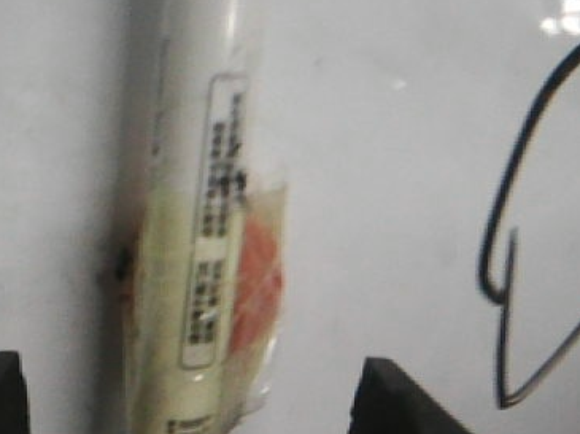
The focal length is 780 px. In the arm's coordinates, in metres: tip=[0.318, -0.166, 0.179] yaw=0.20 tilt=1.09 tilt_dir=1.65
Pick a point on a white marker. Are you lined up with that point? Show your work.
White marker: pixel (204, 251)
Going straight down, the gripper lands at: (181, 430)
Offset right in the picture: about -0.004 m
Offset up in the picture: about 0.015 m
Picture right, in the arm's axes = (cos(yaw), sin(yaw)) = (cos(0.20), sin(0.20)) = (0.980, 0.199)
Picture up, in the arm's axes = (-sin(yaw), cos(yaw)) = (-0.199, 0.980)
Move = offset right * picture right + offset up * picture up = -0.004 * (0.980, 0.199) + 0.015 * (-0.199, 0.980) = (-0.007, 0.014) m
Goal = tip + move = (0.318, -0.166) + (-0.007, 0.014) = (0.311, -0.152) m
Distance to move = sqrt((-0.007)^2 + 0.014^2) = 0.016 m
Lined up (within 0.02 m)? 0.016 < 0.02, so yes
